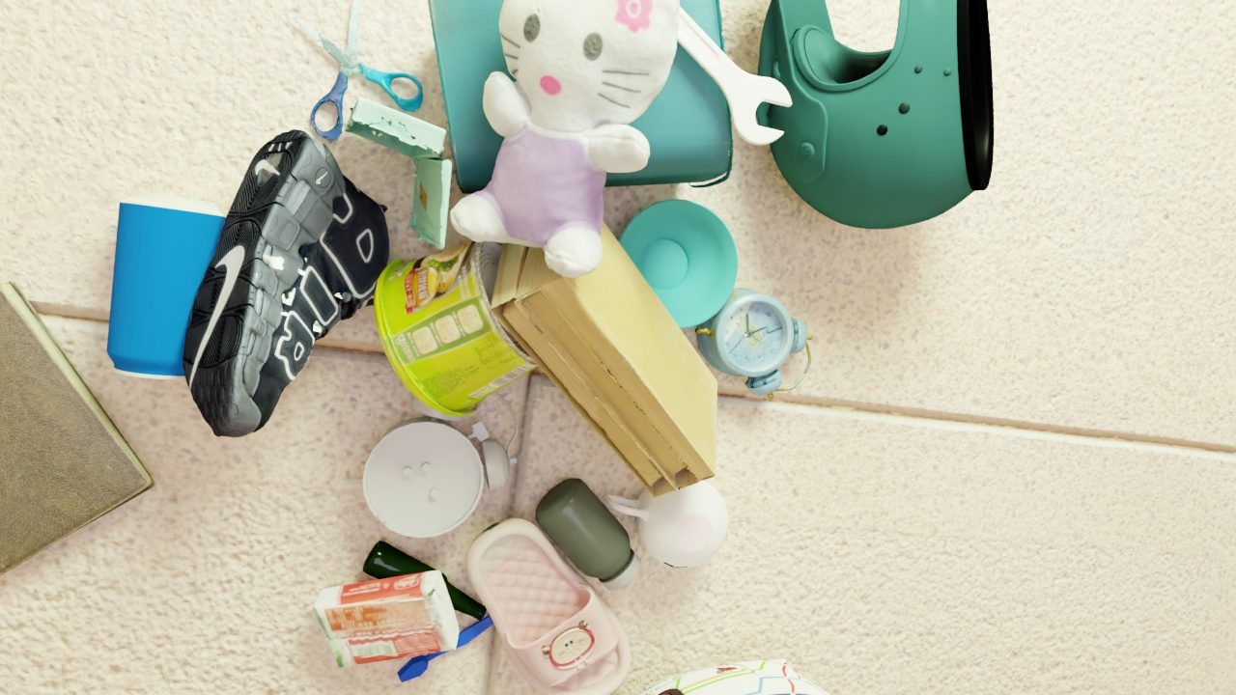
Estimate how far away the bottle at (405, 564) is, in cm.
83.6
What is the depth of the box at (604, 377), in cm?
76.6
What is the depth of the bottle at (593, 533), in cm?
85.5
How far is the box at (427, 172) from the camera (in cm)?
71.1
